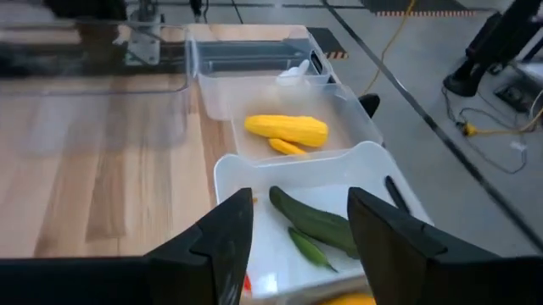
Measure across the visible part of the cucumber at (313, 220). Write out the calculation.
Real span ~ 3.1 cm
Endpoints: (307, 235), (319, 210)
Span in the image = sqrt((319 - 307)**2 + (235 - 210)**2) = 28 px
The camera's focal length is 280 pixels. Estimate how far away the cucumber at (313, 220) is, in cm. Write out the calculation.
Distance from the camera = focal length * real span / span in the image = 280 * 3.1 / 28 = 31.0 cm
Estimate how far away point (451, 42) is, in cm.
288.6
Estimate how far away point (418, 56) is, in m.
2.587
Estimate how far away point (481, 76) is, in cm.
226.0
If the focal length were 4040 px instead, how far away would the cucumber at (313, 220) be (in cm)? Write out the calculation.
Distance from the camera = focal length * real span / span in the image = 4040 * 3.1 / 28 = 447.3 cm
